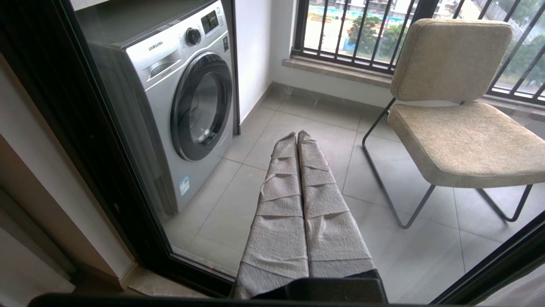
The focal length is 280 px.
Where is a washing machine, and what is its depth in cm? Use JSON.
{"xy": [159, 44], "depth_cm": 87.0}
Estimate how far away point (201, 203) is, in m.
1.38
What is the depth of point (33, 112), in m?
0.59
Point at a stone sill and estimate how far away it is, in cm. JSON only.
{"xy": [334, 69], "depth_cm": 188.8}
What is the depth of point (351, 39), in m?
1.81
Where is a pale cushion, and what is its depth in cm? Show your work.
Pixel: (454, 48)
Edges: (398, 59), (500, 61)
Size in the image = sqrt((500 - 398)^2 + (61 - 59)^2) = 102 px
True size ≈ 51.4 cm
Depth = focal length * true size / size in the image = 280 * 51.4 / 102 = 141.1 cm
